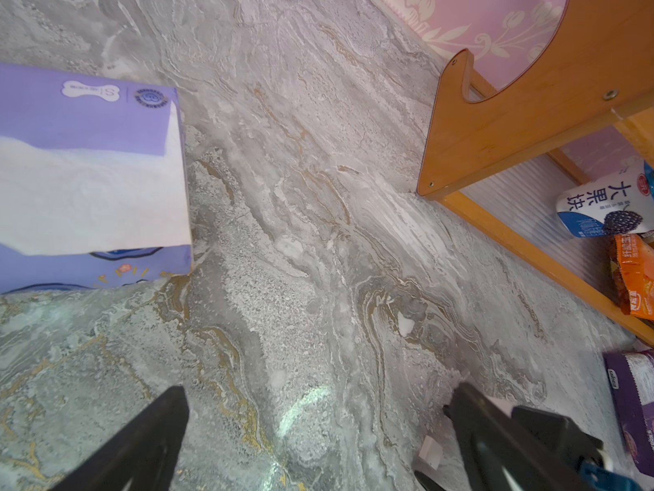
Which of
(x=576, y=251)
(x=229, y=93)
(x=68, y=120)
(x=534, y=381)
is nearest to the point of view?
(x=68, y=120)

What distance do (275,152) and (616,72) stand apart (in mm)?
226

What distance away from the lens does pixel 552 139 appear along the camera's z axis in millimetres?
186

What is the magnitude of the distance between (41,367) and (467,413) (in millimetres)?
209

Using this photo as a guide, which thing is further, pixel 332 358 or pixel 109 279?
pixel 332 358

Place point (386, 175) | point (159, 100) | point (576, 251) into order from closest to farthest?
point (159, 100) < point (386, 175) < point (576, 251)

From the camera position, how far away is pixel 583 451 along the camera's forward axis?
14.5 cm

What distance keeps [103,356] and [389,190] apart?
258 millimetres

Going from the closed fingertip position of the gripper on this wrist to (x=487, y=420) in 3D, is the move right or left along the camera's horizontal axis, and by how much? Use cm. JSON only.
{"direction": "right", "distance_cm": 4.7}

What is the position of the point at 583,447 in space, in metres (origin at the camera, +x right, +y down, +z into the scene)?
(0.130, 0.095, 0.144)

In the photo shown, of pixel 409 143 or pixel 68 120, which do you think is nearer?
pixel 68 120

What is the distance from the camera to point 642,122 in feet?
0.543

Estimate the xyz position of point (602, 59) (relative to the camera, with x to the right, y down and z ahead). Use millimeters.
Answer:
(173, -109, 175)

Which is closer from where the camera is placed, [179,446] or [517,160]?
[179,446]

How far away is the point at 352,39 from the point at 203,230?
25.3 cm

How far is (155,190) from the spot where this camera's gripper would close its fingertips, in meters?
0.113

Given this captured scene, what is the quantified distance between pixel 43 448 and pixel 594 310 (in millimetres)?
616

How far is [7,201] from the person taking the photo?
0.330 ft

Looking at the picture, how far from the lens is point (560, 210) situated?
1.264ft

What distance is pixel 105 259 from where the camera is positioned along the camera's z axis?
0.406 ft

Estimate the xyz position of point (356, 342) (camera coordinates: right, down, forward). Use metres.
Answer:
(0.025, 0.077, 0.236)

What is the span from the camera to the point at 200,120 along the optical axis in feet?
0.687

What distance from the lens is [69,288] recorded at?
0.419 feet

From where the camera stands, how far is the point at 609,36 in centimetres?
17.6

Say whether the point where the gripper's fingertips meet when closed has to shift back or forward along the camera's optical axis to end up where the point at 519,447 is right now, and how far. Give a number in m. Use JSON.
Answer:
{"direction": "back", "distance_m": 0.028}

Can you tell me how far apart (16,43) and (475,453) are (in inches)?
12.20

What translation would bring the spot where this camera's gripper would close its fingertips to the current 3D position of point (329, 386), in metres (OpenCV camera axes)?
(0.004, 0.055, 0.123)
